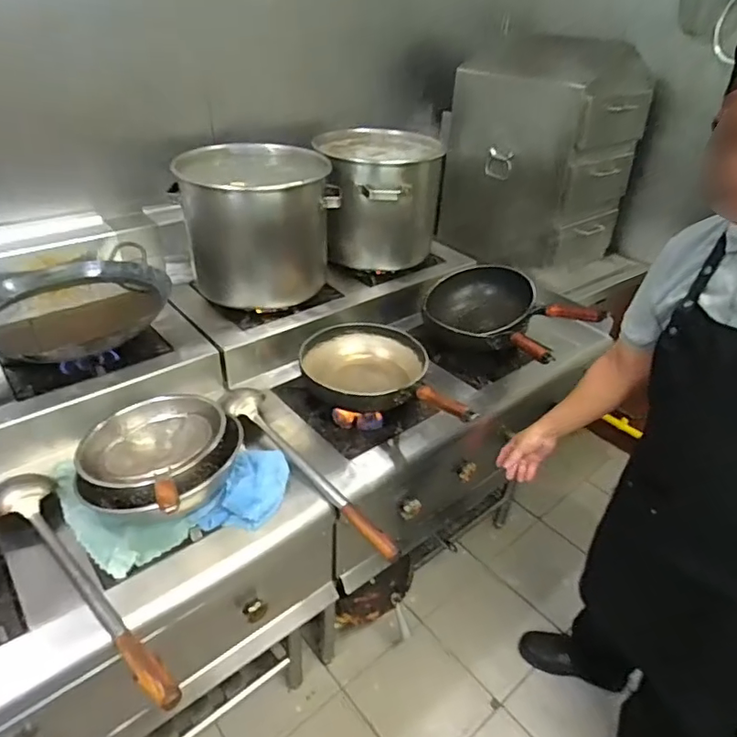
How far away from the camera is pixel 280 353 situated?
4.452 feet

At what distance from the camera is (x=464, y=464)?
1.240 meters

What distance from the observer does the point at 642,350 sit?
100.5 cm

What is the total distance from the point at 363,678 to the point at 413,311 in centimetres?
102.8

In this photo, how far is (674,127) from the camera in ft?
5.514

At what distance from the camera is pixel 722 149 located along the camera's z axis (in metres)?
0.739

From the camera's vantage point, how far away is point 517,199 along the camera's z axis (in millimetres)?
1663

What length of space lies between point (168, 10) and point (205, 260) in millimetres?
714

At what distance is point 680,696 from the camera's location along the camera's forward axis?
105.2cm

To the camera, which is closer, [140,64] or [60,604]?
[60,604]

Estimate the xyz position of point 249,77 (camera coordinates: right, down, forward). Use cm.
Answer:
(-36.1, -88.1, 162.4)

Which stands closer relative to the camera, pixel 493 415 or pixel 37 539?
pixel 37 539

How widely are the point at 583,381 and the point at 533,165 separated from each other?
76.4 cm

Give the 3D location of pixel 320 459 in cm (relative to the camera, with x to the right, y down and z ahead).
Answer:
(-9.6, 18.3, 107.8)

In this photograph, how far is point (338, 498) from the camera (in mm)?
979

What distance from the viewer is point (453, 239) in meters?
1.946

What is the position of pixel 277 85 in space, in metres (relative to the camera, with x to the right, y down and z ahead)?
(-0.282, -0.879, 1.667)

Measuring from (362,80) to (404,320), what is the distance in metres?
0.811

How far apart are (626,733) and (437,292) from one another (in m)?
1.190

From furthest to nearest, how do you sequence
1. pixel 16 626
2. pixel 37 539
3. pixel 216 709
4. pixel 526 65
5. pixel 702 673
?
pixel 526 65
pixel 216 709
pixel 702 673
pixel 37 539
pixel 16 626

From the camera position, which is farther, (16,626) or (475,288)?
(475,288)

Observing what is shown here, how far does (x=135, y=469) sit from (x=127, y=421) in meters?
0.128

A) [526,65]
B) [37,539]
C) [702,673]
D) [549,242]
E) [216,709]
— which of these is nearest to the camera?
[37,539]
